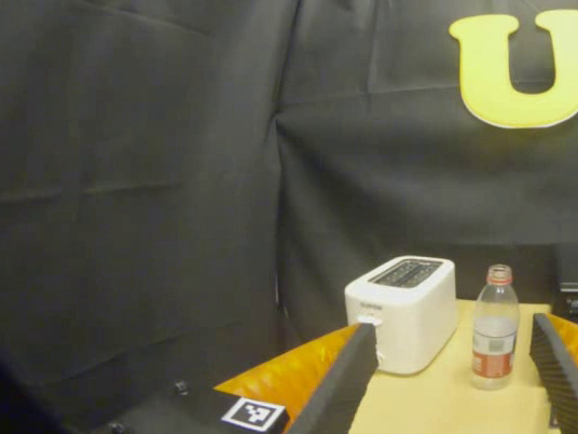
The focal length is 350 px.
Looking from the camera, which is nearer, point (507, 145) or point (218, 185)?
point (507, 145)

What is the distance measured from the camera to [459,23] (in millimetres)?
655

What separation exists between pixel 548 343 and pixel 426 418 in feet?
1.33

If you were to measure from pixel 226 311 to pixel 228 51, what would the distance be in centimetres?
73.4

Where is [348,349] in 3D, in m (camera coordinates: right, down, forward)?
(0.019, 0.061, 0.131)

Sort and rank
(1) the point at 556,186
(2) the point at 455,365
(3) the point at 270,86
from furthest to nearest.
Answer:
(3) the point at 270,86 → (1) the point at 556,186 → (2) the point at 455,365

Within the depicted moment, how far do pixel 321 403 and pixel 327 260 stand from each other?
2.834 feet

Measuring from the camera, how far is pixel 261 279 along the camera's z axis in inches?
36.42

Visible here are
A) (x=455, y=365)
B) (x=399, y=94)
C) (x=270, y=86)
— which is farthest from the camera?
(x=270, y=86)

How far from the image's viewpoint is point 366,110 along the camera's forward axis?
2.702ft

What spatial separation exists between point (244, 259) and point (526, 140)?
0.75 m

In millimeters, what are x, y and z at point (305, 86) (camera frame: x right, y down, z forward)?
(26, -405, 914)

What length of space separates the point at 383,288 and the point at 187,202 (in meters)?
0.49

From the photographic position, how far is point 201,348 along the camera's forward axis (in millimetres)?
805

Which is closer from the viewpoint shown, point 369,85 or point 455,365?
point 455,365

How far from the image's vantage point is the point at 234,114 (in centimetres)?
85.0

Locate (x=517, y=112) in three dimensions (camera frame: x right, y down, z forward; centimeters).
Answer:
(48.3, -25.8, 59.5)

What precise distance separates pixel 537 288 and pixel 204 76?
0.99 metres

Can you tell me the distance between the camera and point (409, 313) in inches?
18.56

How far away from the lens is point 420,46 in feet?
2.42

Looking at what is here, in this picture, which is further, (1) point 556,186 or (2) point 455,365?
(1) point 556,186

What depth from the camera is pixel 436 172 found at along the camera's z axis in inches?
29.39

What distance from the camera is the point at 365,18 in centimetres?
83.5
